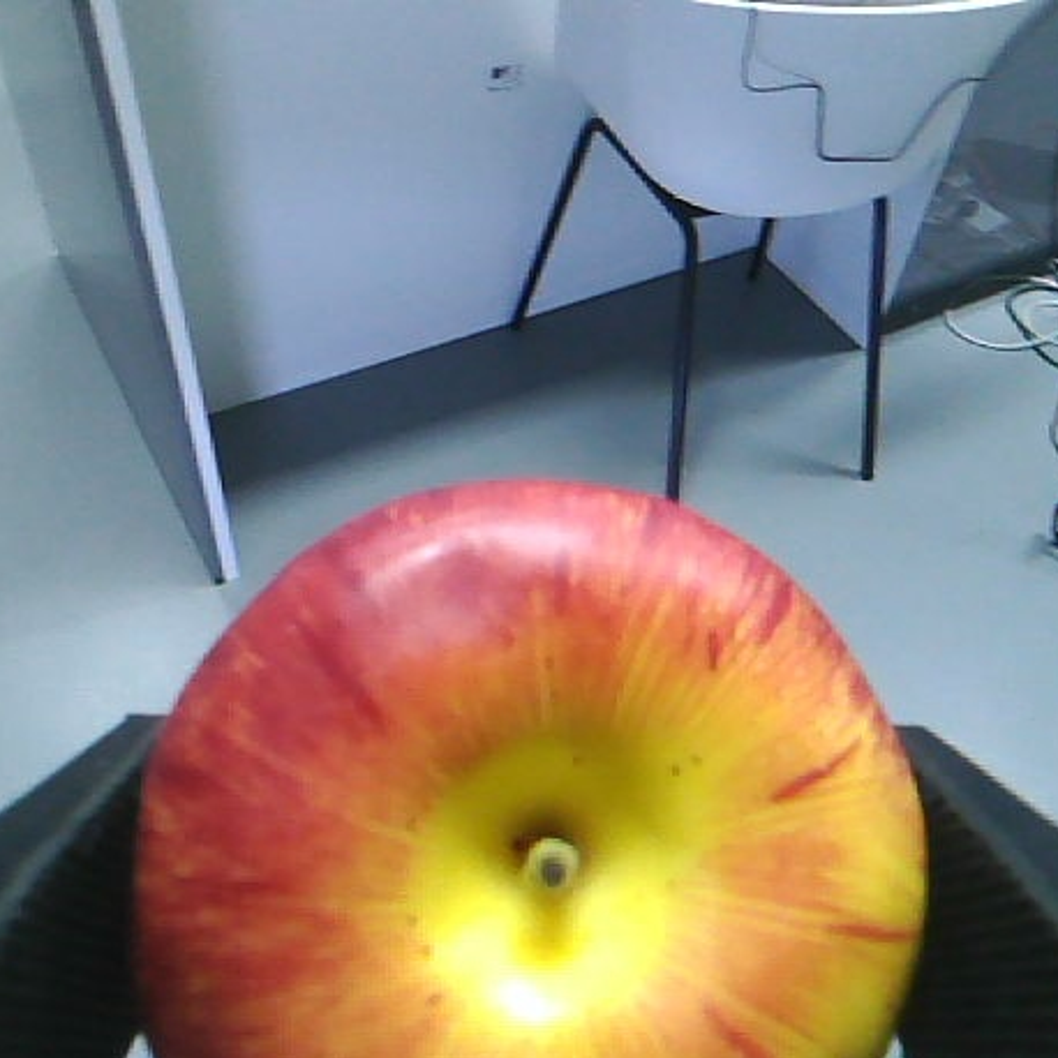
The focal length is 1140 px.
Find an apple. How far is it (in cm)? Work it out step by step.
Location: (530, 811)
Endpoints: (144, 795), (915, 795)
Size in the image = 915 - 144 = 771 px
True size ~ 6.9 cm
Depth = focal length * true size / size in the image = 1140 * 6.9 / 771 = 10.2 cm
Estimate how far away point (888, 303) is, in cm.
192.9
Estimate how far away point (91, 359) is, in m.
1.802
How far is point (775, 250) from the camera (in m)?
2.094
